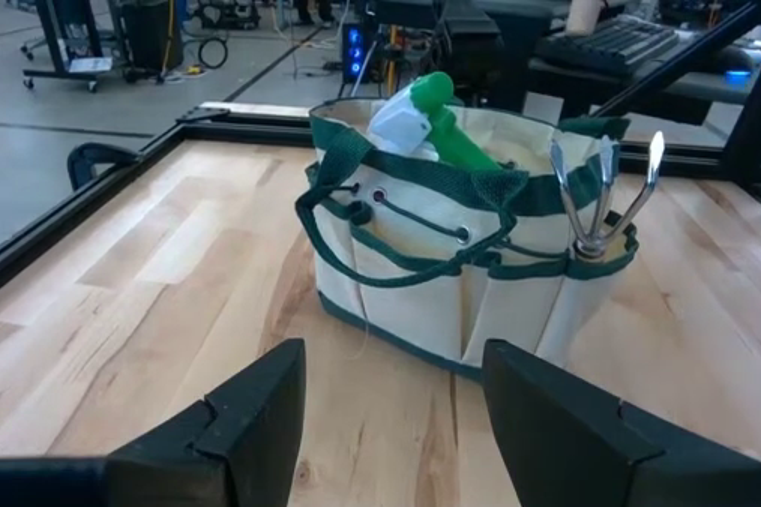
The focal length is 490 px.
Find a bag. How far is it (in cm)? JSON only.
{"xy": [454, 270], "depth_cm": 26.6}
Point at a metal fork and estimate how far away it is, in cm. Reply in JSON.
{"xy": [593, 242], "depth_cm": 23.5}
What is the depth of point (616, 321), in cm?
38.1
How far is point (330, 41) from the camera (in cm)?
493.0
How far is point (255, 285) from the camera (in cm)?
40.8
